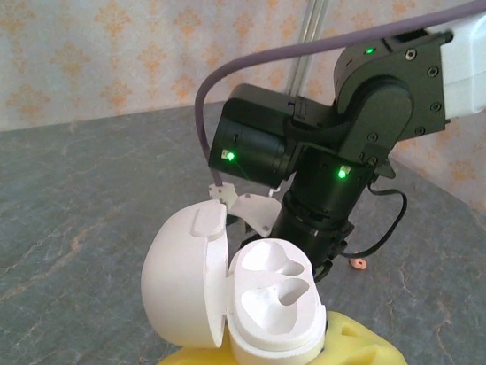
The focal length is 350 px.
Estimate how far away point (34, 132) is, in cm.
54.6
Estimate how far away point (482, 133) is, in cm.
69.3
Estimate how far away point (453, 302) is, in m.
0.475
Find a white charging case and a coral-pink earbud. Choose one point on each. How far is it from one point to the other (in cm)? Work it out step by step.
White charging case: at (275, 306), depth ≈ 7.7 cm
Coral-pink earbud: at (353, 262), depth ≈ 48.1 cm
Offset in the image plane ≈ 12.4 cm
Depth offset = 48.1 - 7.7 = 40.4 cm
Straight-line distance = sqrt(offset in the image plane^2 + depth offset^2) = sqrt(12.4^2 + 40.4^2) = 42.3 cm
